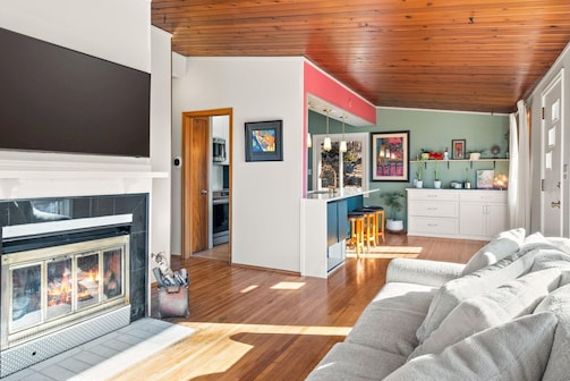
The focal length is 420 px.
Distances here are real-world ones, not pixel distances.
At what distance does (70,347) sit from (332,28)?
321cm

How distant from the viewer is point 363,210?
6.47 m

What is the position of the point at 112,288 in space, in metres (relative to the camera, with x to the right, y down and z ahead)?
(-1.27, 0.72, 3.12)

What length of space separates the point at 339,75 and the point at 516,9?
3.04 m

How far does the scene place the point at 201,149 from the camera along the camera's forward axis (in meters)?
6.02

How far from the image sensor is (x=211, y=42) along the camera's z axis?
181 inches

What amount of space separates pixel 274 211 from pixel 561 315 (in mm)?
4041

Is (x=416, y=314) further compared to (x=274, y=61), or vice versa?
(x=274, y=61)

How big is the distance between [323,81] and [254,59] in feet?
3.19

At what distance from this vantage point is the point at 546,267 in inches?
72.1

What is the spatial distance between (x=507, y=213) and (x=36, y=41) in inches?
286

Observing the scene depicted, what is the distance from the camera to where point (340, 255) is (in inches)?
219

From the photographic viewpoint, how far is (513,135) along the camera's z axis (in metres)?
6.55

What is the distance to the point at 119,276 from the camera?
318cm

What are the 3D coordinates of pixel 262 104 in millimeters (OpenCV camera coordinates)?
(-275, -1039, 5085)

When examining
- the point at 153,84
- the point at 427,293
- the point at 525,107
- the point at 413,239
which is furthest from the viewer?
the point at 413,239

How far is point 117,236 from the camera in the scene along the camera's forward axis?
312 centimetres

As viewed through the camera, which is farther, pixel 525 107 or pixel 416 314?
pixel 525 107

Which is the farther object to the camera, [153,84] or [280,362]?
[153,84]

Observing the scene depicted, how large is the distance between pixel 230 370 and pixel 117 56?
2365 mm

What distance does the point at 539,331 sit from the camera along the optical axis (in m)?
1.00

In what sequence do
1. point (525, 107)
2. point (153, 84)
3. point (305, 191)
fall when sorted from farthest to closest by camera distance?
1. point (525, 107)
2. point (305, 191)
3. point (153, 84)

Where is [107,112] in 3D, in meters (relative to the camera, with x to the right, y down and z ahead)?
(-1.26, -0.55, 3.00)
